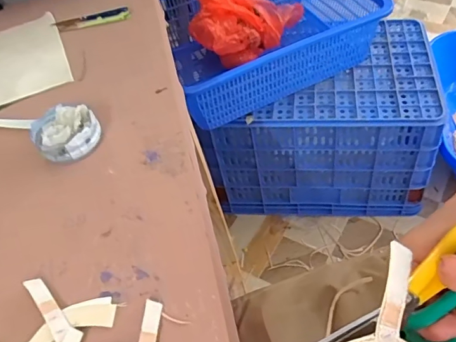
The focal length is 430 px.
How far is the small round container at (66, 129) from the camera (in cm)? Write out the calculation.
Edge pixels: (29, 133), (101, 133)
Real span ≈ 8.2 cm
Apparent span = 101 - 29 = 72 px
Depth = focal length × real span / apparent span = 430 × 8.2 / 72 = 49.0 cm
